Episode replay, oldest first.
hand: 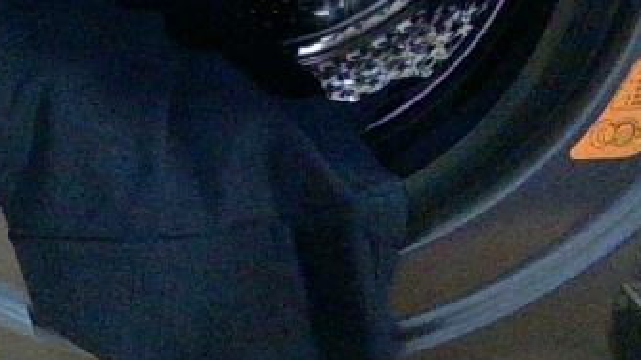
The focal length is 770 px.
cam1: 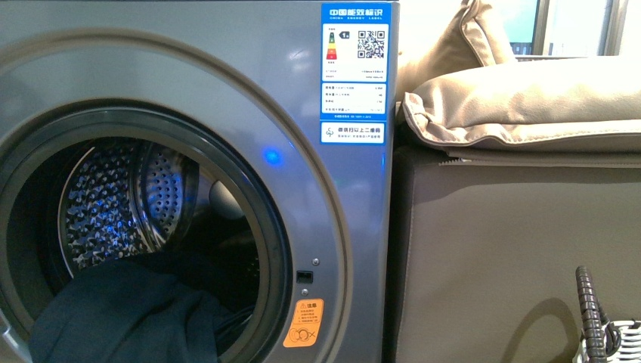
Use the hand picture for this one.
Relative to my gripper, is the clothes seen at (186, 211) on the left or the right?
left

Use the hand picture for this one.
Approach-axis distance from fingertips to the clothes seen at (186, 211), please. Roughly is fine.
approx. 277 millimetres

